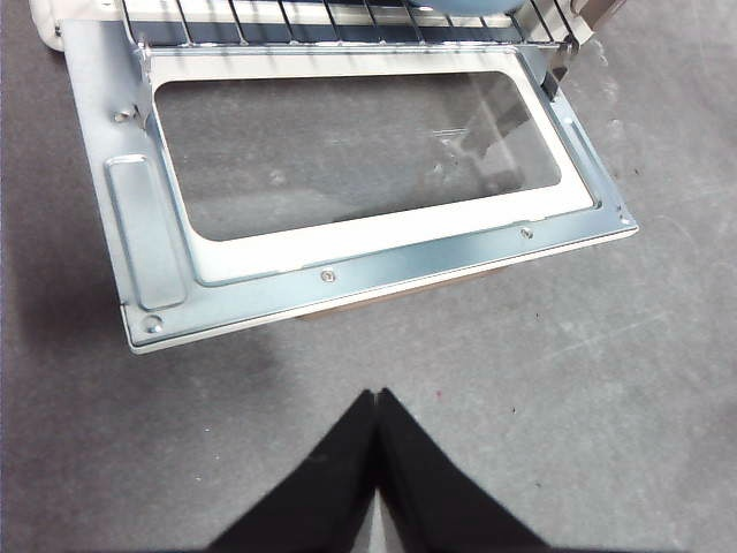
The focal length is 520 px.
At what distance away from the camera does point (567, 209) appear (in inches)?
12.41

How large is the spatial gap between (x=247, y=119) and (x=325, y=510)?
0.28 meters

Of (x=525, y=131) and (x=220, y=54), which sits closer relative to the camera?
(x=220, y=54)

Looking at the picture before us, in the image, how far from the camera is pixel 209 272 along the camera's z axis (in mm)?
223

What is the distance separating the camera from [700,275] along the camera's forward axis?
401mm

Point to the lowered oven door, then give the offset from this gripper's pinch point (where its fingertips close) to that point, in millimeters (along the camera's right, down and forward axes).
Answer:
(380, 270), offset (1, -33, 128)

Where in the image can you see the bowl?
(461,6)

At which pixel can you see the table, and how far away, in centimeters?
[598, 380], 32.7 centimeters

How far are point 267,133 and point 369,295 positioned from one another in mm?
133

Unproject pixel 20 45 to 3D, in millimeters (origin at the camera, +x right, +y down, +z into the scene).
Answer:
(-193, -125, 281)

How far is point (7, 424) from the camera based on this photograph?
0.21 metres

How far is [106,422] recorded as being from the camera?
0.23 m

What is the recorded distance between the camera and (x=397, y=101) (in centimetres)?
36.2

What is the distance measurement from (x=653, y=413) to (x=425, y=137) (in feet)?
0.76

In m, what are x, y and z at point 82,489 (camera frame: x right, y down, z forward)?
(-0.119, 0.086, 0.212)

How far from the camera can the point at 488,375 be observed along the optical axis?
30.1cm

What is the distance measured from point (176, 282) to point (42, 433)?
0.274 ft

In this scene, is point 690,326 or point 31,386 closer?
point 31,386

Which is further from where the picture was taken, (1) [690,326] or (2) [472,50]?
(1) [690,326]

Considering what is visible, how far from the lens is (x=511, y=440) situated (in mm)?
289
